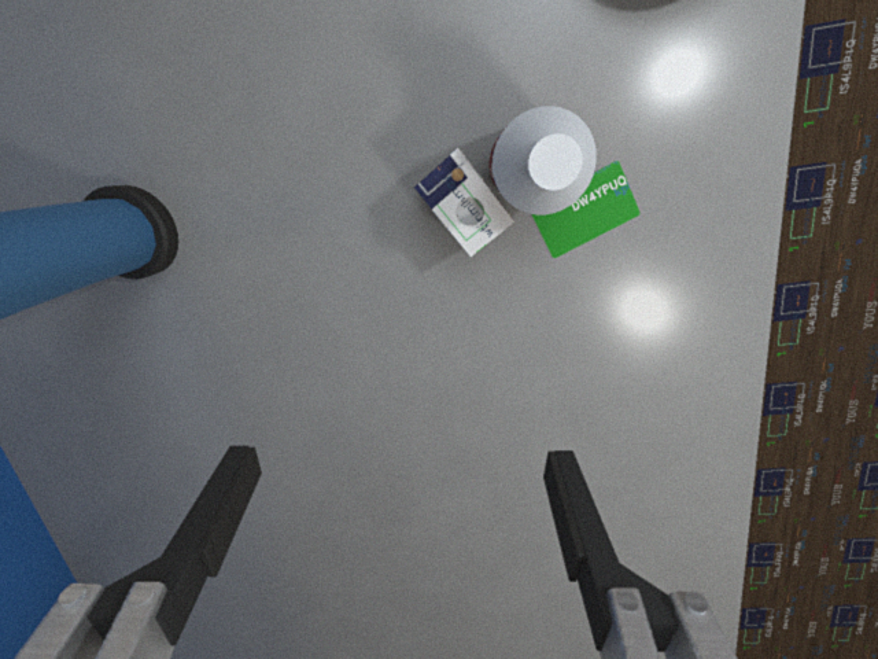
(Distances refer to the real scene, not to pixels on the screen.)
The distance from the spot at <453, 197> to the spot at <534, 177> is 0.105 m.
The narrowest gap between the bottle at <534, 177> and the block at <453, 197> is 0.005 m.
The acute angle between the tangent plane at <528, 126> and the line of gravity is 34 deg.
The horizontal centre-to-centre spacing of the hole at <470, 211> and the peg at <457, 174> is 0.030 m.
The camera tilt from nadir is 21 deg.
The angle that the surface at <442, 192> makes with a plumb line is 90 deg.
